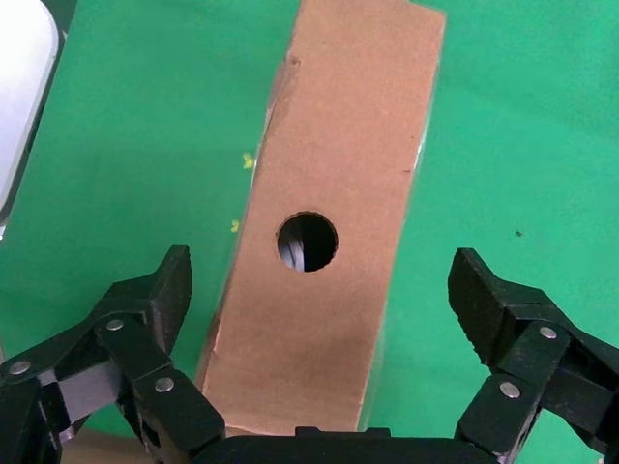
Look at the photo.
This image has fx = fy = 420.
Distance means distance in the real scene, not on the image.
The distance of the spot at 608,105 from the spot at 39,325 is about 22 inches.
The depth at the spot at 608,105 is 16 inches.
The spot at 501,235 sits 15 inches from the camera.
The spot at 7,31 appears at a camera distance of 14 inches.
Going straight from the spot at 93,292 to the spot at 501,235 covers 14 inches.
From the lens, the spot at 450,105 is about 15 inches away.
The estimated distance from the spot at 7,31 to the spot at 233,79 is 8 inches.
